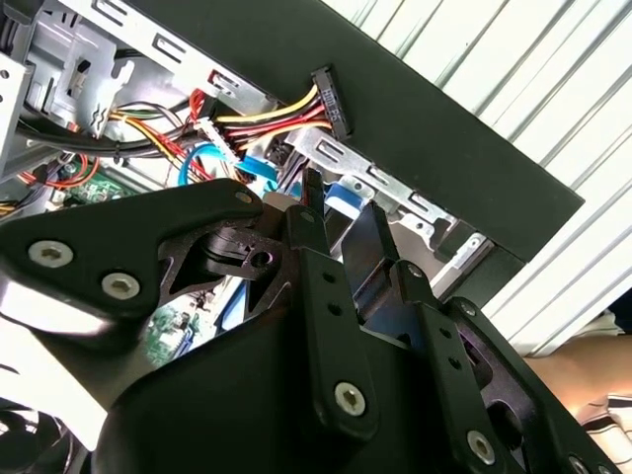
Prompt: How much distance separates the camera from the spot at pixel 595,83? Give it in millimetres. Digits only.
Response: 308

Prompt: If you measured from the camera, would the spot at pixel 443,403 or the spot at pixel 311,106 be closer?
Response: spot at pixel 443,403

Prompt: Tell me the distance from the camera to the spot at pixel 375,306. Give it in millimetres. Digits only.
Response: 123

